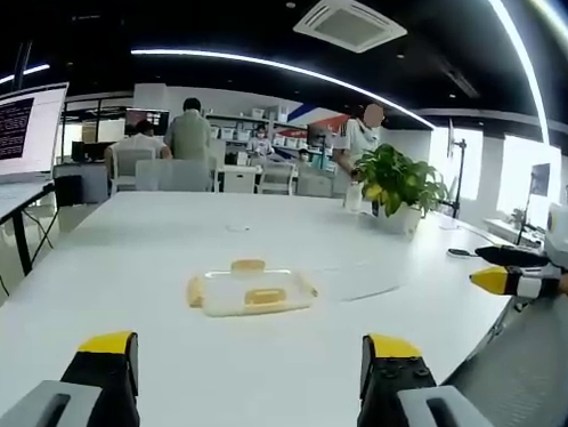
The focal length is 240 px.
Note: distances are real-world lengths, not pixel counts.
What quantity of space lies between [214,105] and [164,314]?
5955mm

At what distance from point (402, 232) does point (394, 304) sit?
52.8cm

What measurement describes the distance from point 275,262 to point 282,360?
26.8 centimetres

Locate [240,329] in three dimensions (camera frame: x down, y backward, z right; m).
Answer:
(0.149, -0.282, -0.053)

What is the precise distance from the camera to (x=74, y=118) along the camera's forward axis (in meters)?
3.755

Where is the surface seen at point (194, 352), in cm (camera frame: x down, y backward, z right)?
(15.7, -22.6, -9.7)

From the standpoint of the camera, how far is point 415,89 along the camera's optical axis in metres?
4.084

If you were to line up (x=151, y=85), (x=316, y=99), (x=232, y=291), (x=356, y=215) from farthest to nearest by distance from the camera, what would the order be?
(x=316, y=99), (x=151, y=85), (x=356, y=215), (x=232, y=291)

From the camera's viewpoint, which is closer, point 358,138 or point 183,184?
point 183,184

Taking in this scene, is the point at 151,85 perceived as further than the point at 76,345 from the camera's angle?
Yes

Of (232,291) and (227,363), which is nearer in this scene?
(227,363)

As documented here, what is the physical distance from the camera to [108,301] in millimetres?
264

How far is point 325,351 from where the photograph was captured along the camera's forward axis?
0.262 metres

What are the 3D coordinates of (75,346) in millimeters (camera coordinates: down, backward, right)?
(153, -166, -234)

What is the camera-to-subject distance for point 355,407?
17.8cm

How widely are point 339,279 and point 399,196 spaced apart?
51.6cm

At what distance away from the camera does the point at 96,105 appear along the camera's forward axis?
3.994 metres

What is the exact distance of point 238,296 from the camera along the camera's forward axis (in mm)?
347

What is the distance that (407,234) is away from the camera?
0.824 m

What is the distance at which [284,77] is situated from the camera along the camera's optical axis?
5.053 metres

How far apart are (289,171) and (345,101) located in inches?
149.89

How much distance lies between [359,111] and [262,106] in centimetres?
465.9

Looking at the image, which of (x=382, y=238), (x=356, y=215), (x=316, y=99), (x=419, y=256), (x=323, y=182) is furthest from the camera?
(x=316, y=99)
